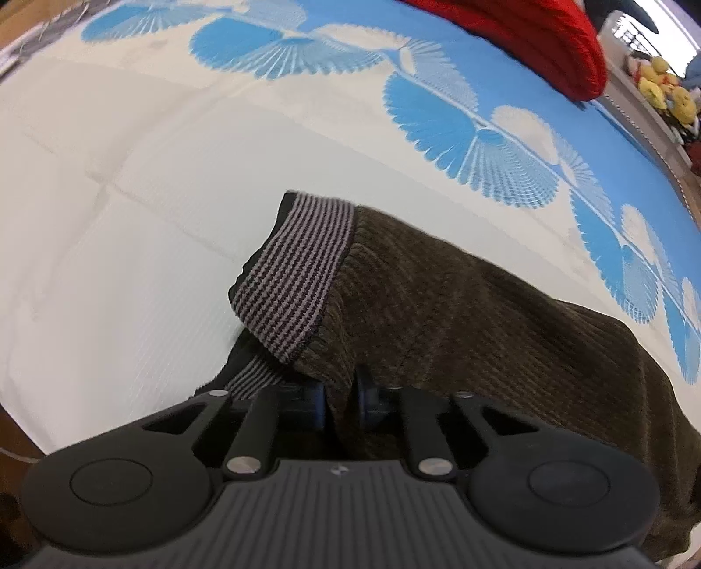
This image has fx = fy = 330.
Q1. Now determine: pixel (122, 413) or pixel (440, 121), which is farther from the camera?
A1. It would be pixel (440, 121).

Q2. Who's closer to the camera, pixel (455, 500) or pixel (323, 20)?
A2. Pixel (455, 500) is closer.

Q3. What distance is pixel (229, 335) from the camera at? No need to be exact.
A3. Around 19 cm.

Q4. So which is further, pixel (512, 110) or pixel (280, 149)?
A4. Pixel (512, 110) is the farther one.

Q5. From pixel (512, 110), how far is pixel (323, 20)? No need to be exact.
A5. 33 cm

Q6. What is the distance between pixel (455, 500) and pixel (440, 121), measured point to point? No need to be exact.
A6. Looks like 38 cm.

